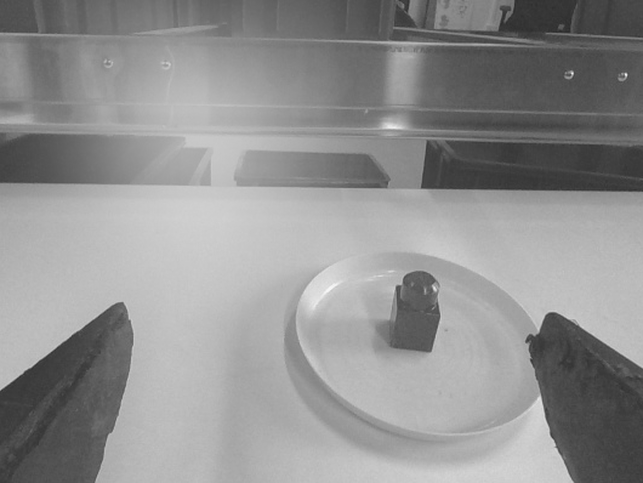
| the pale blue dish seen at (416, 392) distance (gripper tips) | 26 centimetres |
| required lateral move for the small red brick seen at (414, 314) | right |
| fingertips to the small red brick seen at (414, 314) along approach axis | 19 centimetres |
